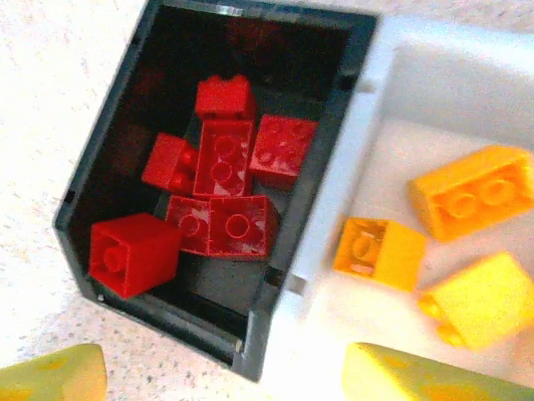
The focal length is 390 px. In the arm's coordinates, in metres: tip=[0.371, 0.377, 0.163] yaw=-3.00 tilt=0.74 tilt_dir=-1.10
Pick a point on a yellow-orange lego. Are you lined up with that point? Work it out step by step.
Yellow-orange lego: pixel (482, 189)
Going straight down, the gripper lands at: (275, 341)
Error right in the image ≈ 0.098 m
Error up in the image ≈ 0.068 m
Image right, in the arm's axes = (cos(yaw), sin(yaw)) = (cos(-3.00), sin(-3.00)) = (-0.990, -0.141)
Image up, in the arm's axes = (-sin(yaw), cos(yaw)) = (0.141, -0.990)
Move = error right × image right + error up × image up = 0.098 × (-0.990, -0.141) + 0.068 × (0.141, -0.990) = (-0.087, -0.081) m
New position = tip + move = (0.371, 0.377) + (-0.087, -0.081) = (0.284, 0.296) m
Length of the move = √((-0.087)² + (-0.081)²) = 0.119 m
Lined up (within 0.02 m)? 0.119 ≥ 0.02, so no
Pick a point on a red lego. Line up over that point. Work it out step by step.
Red lego: pixel (134, 248)
Going straight down, the gripper lands at: (275, 341)
Error right in the image ≈ -0.071 m
Error up in the image ≈ 0.043 m
Image right, in the arm's axes = (cos(yaw), sin(yaw)) = (cos(-3.00), sin(-3.00)) = (-0.990, -0.141)
Image up, in the arm's axes = (-sin(yaw), cos(yaw)) = (0.141, -0.990)
Move = error right × image right + error up × image up = -0.071 × (-0.990, -0.141) + 0.043 × (0.141, -0.990) = (0.076, -0.033) m
New position = tip + move = (0.371, 0.377) + (0.076, -0.033) = (0.447, 0.344) m
Length of the move = √(0.076² + (-0.033)²) = 0.083 m
Already lined up (within 0.02 m)? 0.083 ≥ 0.02, so no
